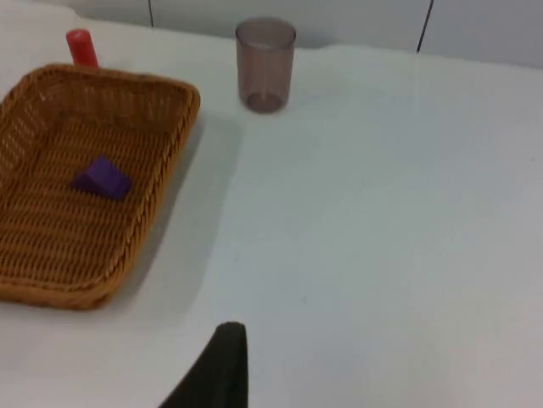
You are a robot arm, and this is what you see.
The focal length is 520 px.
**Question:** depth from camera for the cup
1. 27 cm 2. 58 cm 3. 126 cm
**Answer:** 2

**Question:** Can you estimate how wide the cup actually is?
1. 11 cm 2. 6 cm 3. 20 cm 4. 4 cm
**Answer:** 2

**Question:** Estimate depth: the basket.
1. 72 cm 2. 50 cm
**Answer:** 2

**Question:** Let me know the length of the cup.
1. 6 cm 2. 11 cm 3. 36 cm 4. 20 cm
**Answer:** 2

